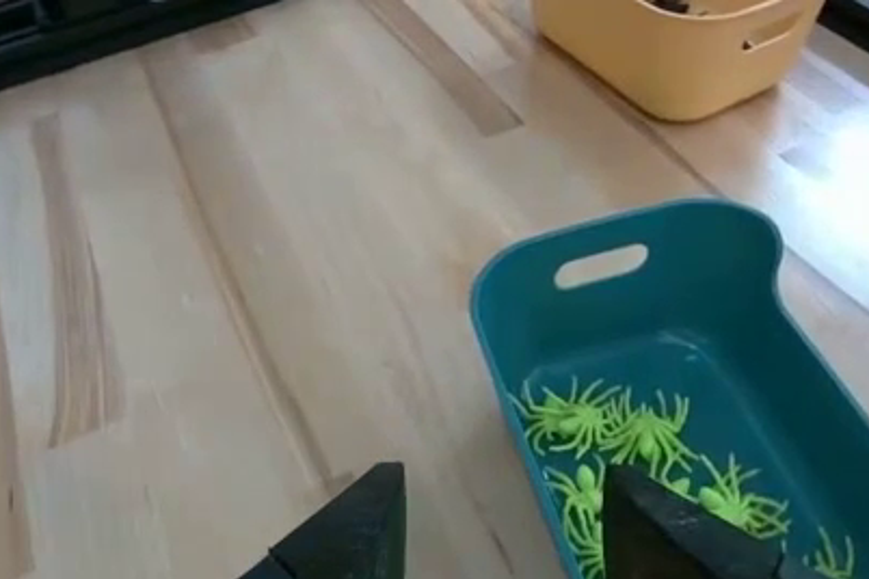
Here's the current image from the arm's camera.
Input: Find the gripper displacement, left-right and up-down in the camera view, that aligns it with the teal bin at pixel (749,268). Answer in a sentence.
Output: Relative to where the gripper currently aims, the teal bin at pixel (749,268) lies 88 millimetres to the right and 9 millimetres up.
Input: Along the approach axis only, how far from the fingertips to the teal bin at pixel (749,268)? Answer in a sentence.
Output: Ignoring sideways offset, the teal bin at pixel (749,268) is ahead of the fingertips along the tool axis by 136 millimetres.
